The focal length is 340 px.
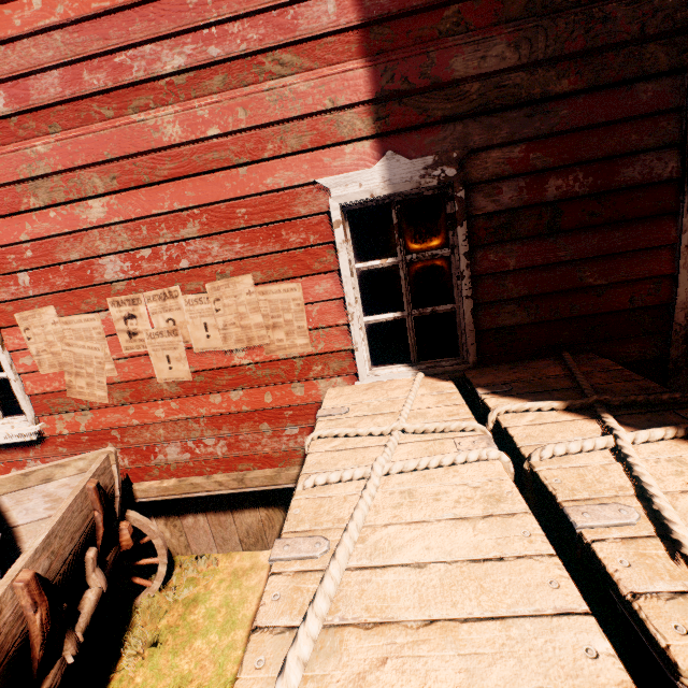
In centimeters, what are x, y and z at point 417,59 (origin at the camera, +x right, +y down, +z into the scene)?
(48, -185, 224)

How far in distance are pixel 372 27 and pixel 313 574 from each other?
305 cm

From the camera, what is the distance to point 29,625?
5.52 ft

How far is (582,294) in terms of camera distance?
101 inches

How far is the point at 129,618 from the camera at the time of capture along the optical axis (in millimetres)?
3018

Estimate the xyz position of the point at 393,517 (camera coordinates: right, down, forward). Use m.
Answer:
(0.20, 0.69, 1.37)

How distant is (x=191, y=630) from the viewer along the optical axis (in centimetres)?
290

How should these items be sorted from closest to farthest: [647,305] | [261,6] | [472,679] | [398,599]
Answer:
1. [472,679]
2. [398,599]
3. [261,6]
4. [647,305]

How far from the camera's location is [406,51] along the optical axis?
225 centimetres

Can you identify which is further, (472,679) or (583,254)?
(583,254)

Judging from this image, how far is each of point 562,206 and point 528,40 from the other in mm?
1053

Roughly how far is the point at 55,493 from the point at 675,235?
16.3 ft

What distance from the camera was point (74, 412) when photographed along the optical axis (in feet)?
10.5

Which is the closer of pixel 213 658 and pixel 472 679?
pixel 472 679

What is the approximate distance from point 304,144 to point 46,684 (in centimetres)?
350

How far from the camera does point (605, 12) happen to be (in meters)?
2.10

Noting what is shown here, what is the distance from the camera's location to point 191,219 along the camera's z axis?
8.66 feet

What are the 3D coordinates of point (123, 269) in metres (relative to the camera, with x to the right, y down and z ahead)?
(-1.79, -0.60, 2.78)

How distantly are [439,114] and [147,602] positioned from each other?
464 centimetres

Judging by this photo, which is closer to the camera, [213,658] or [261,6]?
[261,6]

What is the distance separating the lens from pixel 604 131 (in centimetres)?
228

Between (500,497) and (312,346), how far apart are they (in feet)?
5.92

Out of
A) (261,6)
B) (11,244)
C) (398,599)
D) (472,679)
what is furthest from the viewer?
(11,244)
